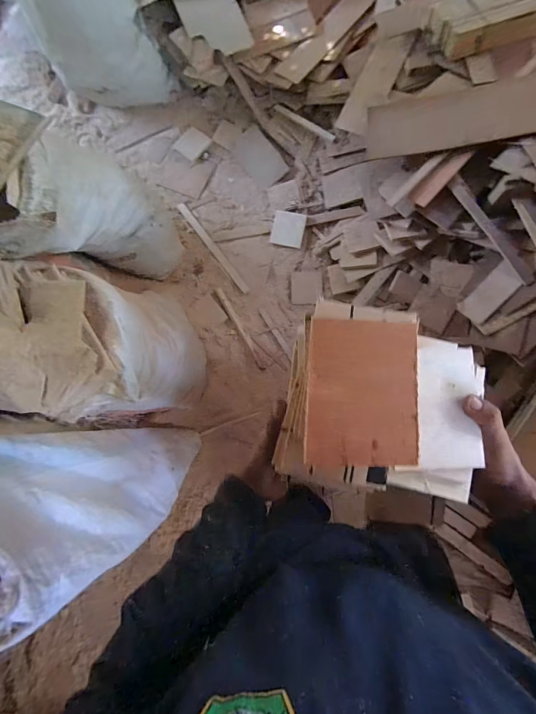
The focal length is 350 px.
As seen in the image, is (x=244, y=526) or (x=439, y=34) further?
(x=439, y=34)

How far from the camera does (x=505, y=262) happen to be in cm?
100.3

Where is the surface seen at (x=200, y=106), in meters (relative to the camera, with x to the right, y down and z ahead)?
(-0.266, -1.059, 1.460)

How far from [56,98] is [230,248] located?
1.016 m

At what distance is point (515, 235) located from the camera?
0.989 m

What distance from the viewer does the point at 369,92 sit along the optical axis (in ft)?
3.966

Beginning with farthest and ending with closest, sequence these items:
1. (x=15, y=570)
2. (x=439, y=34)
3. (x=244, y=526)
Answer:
(x=439, y=34) > (x=15, y=570) > (x=244, y=526)

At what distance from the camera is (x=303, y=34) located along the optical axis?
1.305 meters

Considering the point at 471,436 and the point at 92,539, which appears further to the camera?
the point at 92,539

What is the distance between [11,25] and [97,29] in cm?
57.6

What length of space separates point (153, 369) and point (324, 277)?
715 millimetres

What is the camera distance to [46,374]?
0.743m

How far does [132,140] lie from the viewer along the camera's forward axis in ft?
5.033

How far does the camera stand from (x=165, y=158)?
5.064 ft

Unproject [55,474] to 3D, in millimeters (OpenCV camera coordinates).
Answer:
(-417, 231, 771)

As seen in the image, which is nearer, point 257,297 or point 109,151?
point 257,297

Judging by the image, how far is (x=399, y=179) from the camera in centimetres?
113.3

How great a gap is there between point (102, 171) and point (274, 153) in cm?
71.7

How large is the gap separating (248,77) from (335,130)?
0.422 meters

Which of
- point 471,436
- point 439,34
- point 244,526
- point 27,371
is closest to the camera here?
point 471,436

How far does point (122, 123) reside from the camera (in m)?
1.522

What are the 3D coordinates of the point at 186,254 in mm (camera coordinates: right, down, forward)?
(-299, -405, 1385)

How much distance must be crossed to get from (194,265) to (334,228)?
22.23 inches
